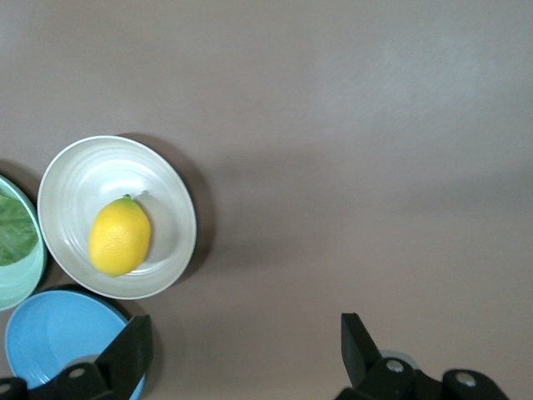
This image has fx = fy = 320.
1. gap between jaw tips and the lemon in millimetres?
231
